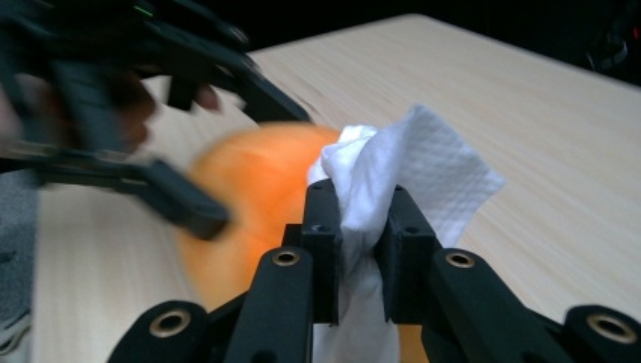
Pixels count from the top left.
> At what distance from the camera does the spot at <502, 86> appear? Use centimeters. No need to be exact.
Depth: 39 centimeters.
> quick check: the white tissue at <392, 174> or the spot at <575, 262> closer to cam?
I'd say the white tissue at <392, 174>.
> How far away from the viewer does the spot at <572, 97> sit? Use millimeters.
That's 371 millimeters.
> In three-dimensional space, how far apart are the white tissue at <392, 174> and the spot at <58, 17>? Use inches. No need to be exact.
My estimate is 6 inches.
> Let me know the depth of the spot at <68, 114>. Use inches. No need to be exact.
5 inches, roughly.
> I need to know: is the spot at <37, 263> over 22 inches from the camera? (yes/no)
No
